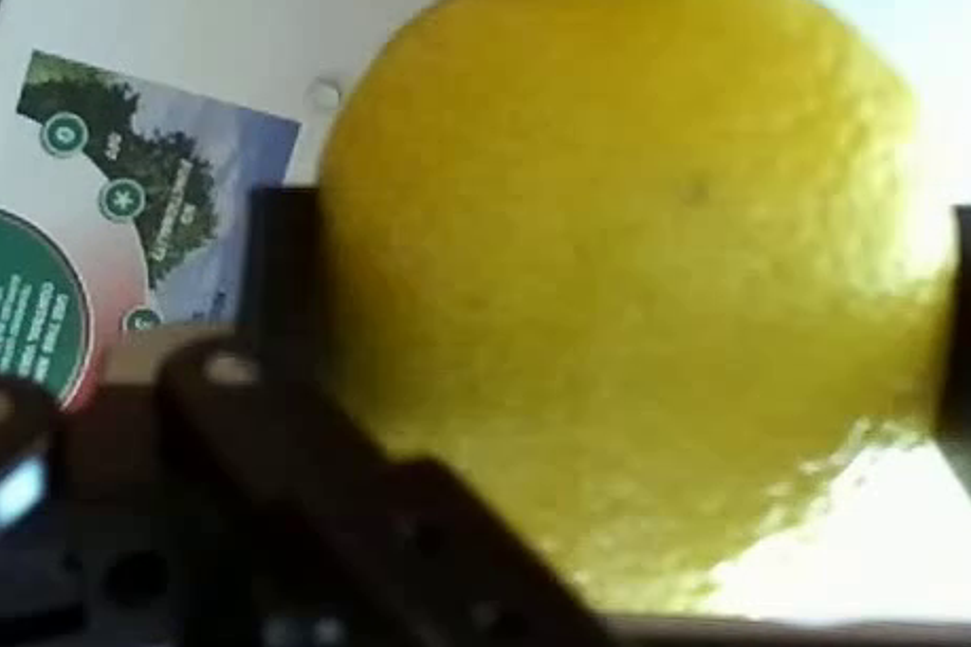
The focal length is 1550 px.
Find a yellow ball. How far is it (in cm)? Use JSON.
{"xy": [639, 229], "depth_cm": 13.7}
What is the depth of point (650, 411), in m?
0.137
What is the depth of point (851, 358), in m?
0.139
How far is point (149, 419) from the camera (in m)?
0.123
